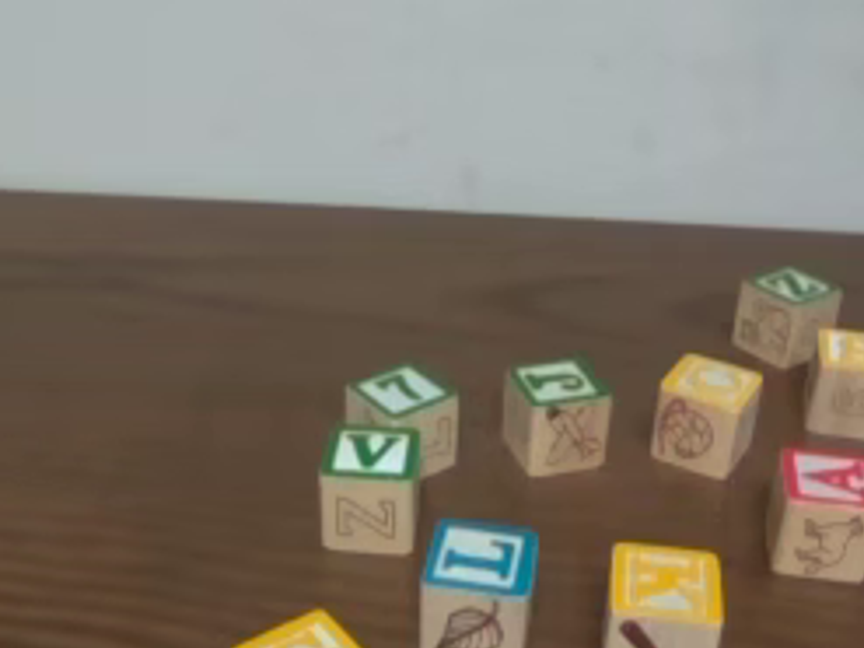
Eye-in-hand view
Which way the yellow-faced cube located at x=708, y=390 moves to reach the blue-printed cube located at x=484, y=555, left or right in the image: left.
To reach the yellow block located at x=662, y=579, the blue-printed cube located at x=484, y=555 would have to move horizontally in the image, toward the right.
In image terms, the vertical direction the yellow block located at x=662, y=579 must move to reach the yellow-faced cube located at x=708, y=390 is up.
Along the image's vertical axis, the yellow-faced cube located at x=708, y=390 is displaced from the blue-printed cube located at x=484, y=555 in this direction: up.
